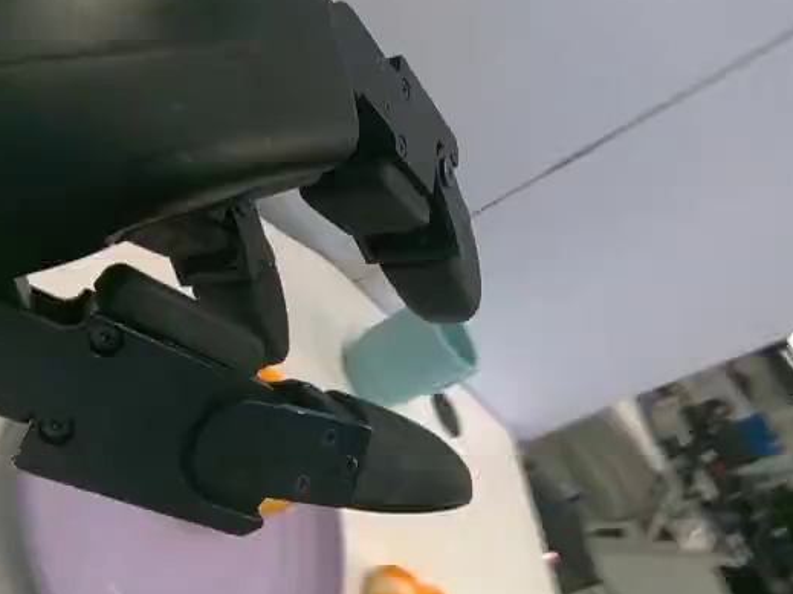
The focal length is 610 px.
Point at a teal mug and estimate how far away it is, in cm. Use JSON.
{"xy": [408, 358], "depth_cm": 54.7}
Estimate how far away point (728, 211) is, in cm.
58.9
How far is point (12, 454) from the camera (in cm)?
25.8
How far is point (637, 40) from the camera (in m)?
0.474
